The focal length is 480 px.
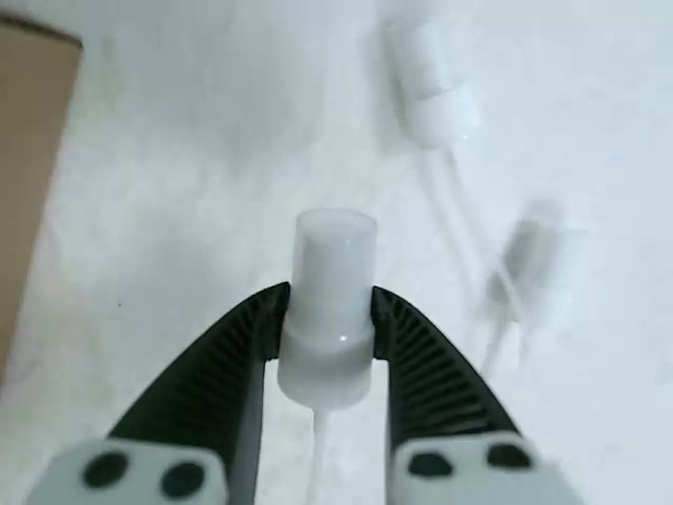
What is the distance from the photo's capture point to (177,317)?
198mm

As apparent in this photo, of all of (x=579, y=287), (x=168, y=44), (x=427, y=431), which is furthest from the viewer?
(x=579, y=287)

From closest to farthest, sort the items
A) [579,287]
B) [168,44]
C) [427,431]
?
[427,431]
[168,44]
[579,287]

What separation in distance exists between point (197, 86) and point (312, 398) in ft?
0.394

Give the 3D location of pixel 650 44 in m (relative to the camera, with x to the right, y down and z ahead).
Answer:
(0.131, -0.082, 0.195)

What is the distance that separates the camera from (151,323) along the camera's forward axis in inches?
7.81

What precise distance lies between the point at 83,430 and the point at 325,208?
0.465ft

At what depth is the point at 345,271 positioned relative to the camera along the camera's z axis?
0.123 m

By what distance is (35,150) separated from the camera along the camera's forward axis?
15.9 centimetres

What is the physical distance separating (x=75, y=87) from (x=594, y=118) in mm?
203

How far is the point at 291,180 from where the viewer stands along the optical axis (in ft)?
0.623

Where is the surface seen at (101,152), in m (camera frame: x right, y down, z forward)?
(-0.085, -0.035, 0.178)

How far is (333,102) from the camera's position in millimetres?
184

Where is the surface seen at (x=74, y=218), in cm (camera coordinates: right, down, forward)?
(-9.8, -1.0, 18.3)

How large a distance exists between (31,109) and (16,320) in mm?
88

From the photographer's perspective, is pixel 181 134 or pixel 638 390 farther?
pixel 638 390

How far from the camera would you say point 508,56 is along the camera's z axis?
0.617 ft

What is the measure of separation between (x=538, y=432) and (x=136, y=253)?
0.206m

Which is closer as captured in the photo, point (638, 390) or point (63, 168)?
point (63, 168)

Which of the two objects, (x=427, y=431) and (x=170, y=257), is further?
(x=170, y=257)

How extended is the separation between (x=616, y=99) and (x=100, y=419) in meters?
0.256

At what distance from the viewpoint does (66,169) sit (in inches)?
6.99

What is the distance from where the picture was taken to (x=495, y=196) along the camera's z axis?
202mm
